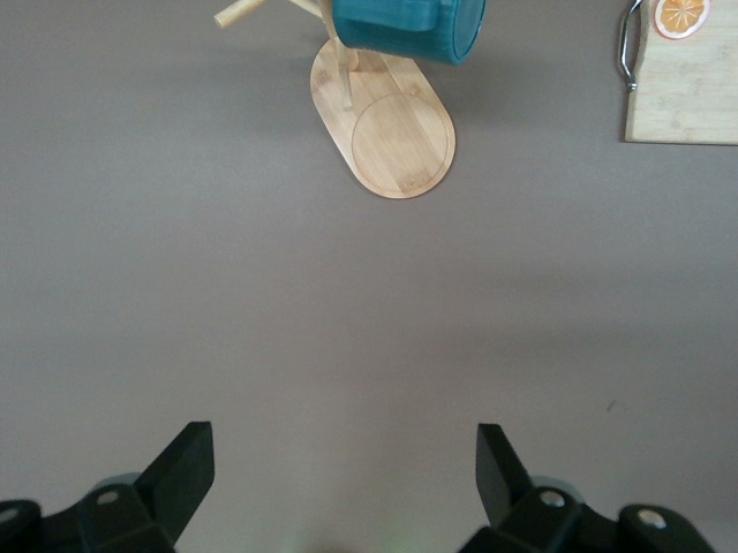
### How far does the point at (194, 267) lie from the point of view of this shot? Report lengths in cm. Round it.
approx. 60 centimetres

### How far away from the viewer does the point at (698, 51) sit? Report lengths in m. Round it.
approx. 0.53 metres

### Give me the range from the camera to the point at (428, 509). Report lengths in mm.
approx. 643 millimetres

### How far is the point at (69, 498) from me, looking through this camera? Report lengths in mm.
approx. 658 millimetres

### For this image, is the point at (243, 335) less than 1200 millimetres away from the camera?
yes

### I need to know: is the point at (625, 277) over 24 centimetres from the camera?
yes

